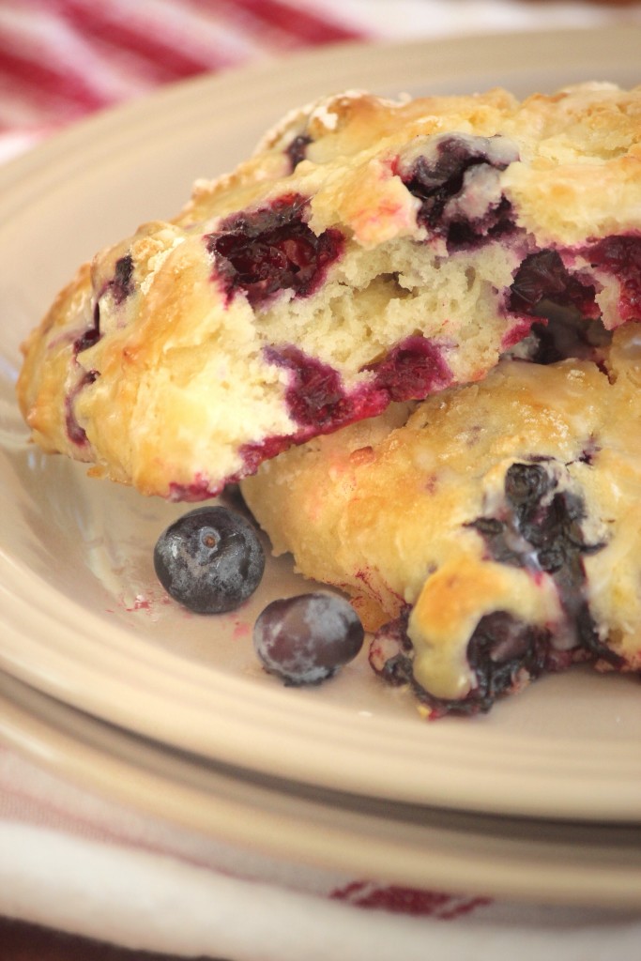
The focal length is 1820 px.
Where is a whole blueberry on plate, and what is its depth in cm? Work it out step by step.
Location: (209, 560)
Opposite edges: (154, 558), (265, 561)
Size in the image = sqrt((265 - 154)^2 + (561 - 558)^2) = 111 px
True size: about 1.4 cm
Distance from the camera = focal length * true size / size in the image = 1820 * 1.4 / 111 = 23.0 cm
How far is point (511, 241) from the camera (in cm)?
22.2
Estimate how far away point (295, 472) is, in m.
0.235
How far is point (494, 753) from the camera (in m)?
0.193
